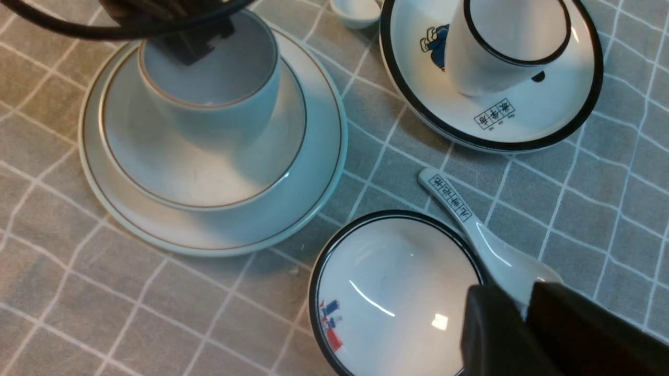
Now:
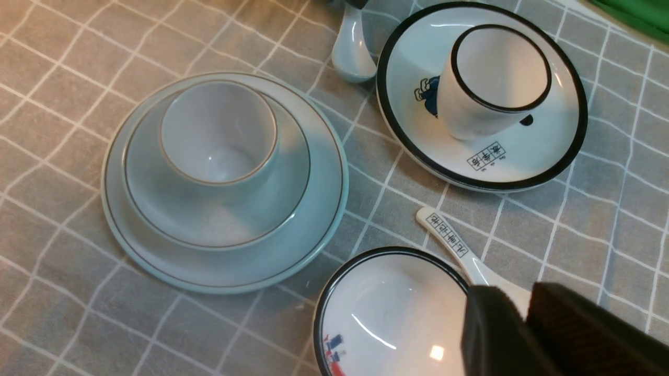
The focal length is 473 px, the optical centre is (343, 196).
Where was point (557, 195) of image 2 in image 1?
[566, 157]
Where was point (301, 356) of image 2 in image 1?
[295, 322]
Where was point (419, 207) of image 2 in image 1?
[421, 167]
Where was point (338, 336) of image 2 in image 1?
[335, 302]
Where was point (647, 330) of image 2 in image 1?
[651, 299]
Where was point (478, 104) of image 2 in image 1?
[491, 56]
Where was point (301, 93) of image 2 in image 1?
[297, 40]
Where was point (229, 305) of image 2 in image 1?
[219, 268]
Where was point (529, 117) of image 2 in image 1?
[541, 73]
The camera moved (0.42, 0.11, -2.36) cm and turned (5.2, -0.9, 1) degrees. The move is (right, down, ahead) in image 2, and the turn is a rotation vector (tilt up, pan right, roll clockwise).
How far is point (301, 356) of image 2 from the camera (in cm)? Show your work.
Same point in image 1: (295, 322)
Lens distortion: small
Without the rotation = (295, 322) rotated by (-5.2, 0.9, -1) degrees = (304, 370)
Parallax in y = 370 - 356 = 14 px
Pixels from centre = 370 - 196 = 174 px
Depth = (focal length * move down - pixels from centre * move ahead) / parallax = (473 * 0.11 - 174 * (-2.36)) / 14 = (52.03 - (-410.64)) / 14 = 462.67 / 14 = 33.0 cm
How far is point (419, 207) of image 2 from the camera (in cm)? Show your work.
Same point in image 1: (421, 167)
Lens distortion: small
Without the rotation = (421, 167) rotated by (-5.2, 0.9, -1) degrees = (428, 209)
Parallax in x = 428 - 419 = 9 px, too small to triangulate
Depth by eye ~ 39.6 cm
